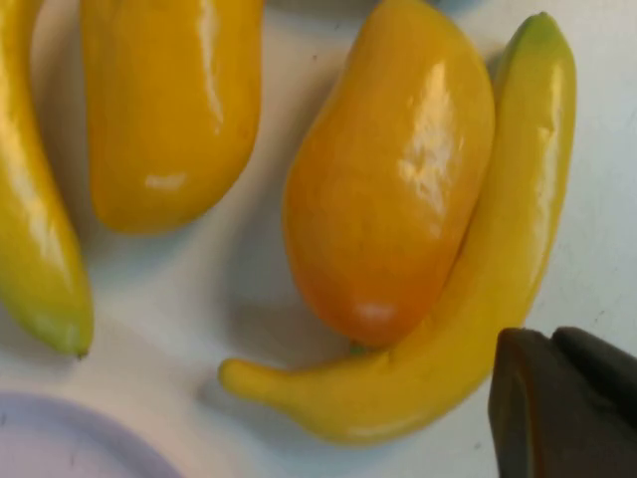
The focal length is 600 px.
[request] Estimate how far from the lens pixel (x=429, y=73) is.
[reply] In this image, the depth of pixel (x=429, y=73) is roughly 20.0 cm.
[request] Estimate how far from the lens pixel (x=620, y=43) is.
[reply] In this image, the depth of pixel (x=620, y=43) is roughly 26.4 cm.
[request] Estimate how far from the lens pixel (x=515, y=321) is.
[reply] In this image, the depth of pixel (x=515, y=321) is roughly 21.8 cm.
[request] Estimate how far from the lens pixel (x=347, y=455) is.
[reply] In this image, the depth of pixel (x=347, y=455) is roughly 24.7 cm.
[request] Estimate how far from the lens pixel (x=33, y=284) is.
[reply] In this image, the depth of pixel (x=33, y=284) is roughly 21.4 cm.
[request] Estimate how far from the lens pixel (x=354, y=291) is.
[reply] In this image, the depth of pixel (x=354, y=291) is roughly 20.0 cm.
